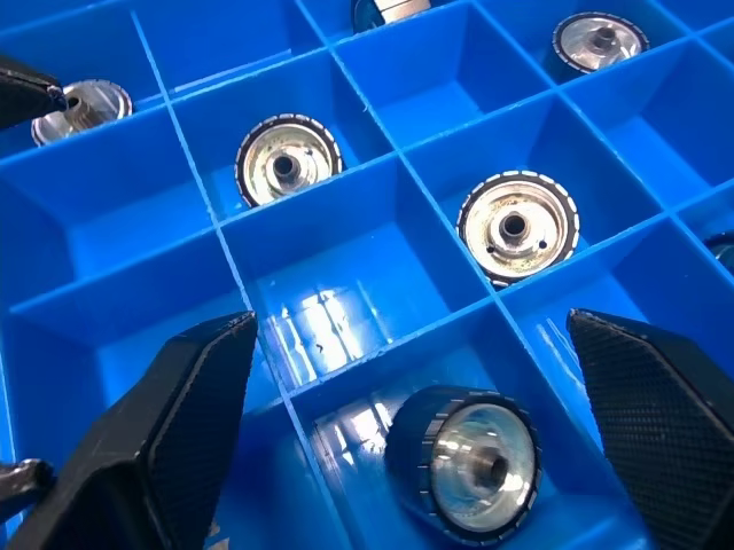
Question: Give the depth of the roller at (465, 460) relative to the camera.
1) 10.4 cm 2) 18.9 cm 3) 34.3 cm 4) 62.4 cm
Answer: 1)

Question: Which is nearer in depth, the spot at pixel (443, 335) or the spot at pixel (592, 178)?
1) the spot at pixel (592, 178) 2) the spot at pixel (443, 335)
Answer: 2)

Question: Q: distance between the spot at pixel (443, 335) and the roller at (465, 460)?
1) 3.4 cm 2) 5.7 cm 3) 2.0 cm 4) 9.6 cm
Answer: 1)

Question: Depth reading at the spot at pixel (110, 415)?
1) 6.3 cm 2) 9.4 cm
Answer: 1)

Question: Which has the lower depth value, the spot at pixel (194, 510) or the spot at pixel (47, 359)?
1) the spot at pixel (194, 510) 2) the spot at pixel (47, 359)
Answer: 1)

